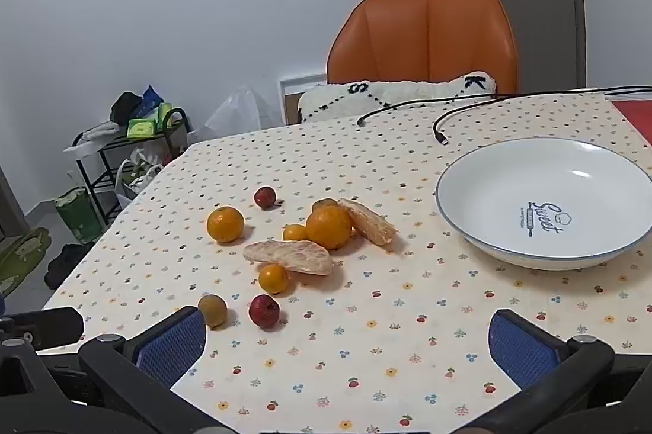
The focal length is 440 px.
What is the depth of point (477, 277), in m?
0.347
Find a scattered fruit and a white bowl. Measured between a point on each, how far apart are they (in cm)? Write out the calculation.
Scattered fruit: at (225, 224), depth ≈ 45.1 cm
White bowl: at (538, 203), depth ≈ 40.7 cm
Gap across the image ≈ 31.5 cm
Depth gap = 45.1 − 40.7 = 4.4 cm
Distance = √(gap across the image² + depth gap²) = √(31.5² + 4.4²) = 31.8 cm
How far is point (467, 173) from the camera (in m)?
0.434
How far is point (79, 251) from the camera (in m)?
1.872
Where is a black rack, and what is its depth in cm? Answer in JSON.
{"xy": [130, 141], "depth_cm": 194.8}
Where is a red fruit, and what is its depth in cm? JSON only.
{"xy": [265, 310], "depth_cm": 33.6}
